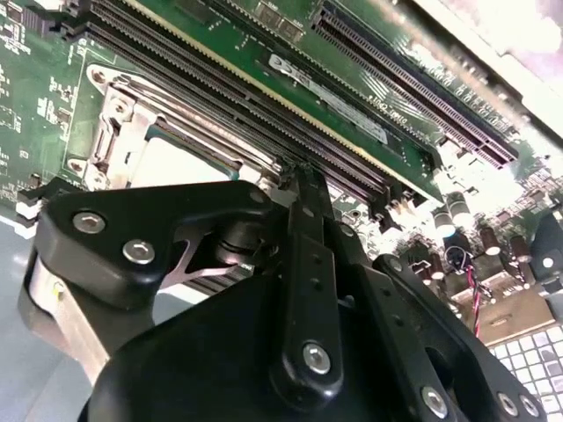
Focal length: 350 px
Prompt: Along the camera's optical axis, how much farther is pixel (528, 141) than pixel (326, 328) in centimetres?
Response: 6 cm farther.

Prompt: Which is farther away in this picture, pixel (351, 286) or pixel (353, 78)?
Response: Probably pixel (353, 78).

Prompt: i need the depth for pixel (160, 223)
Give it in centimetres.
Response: 9 cm from the camera.

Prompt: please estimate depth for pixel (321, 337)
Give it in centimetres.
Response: The camera is 7 cm from pixel (321, 337).

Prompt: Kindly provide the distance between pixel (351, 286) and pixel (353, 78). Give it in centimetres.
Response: Best guess: 7 cm.

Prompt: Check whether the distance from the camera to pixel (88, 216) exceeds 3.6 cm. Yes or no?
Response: yes

